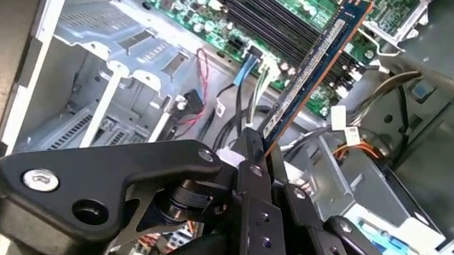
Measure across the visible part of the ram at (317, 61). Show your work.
Real span ≈ 6.6 cm
Edge pixels: (263, 142), (359, 1)
Span in pixels = √((359 - 263)² + (142 - 1)²) = 171 px
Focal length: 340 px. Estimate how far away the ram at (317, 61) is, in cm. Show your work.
Depth = focal length · real span / span in pixels = 340 · 6.6 / 171 = 13.1 cm
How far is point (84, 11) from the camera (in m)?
0.255
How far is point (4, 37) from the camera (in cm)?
18.6
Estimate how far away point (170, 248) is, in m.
0.276
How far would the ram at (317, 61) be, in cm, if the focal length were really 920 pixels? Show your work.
Depth = focal length · real span / span in pixels = 920 · 6.6 / 171 = 35.5 cm
